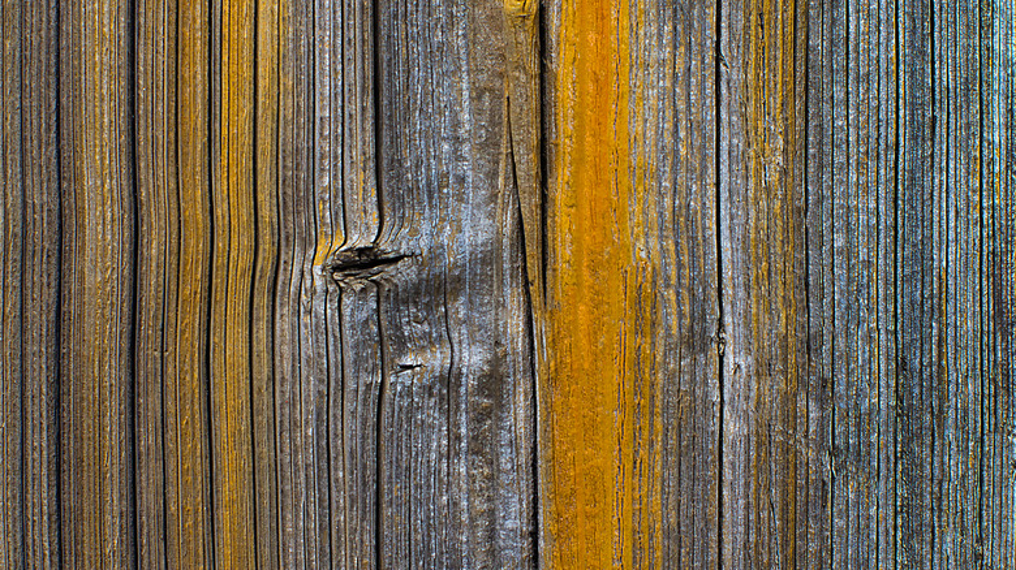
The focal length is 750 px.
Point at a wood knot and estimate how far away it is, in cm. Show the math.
Pixel: (362, 263)
Endpoints: (331, 270), (408, 255)
Size in the image = √((408 - 331)² + (270 - 255)²) = 78 px
Real size ≈ 2.0 cm
Distance from the camera = focal length · real size / size in the image = 750 · 2.0 / 78 = 19.2 cm
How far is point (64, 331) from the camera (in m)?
0.199
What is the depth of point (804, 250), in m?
0.198
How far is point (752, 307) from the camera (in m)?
0.198
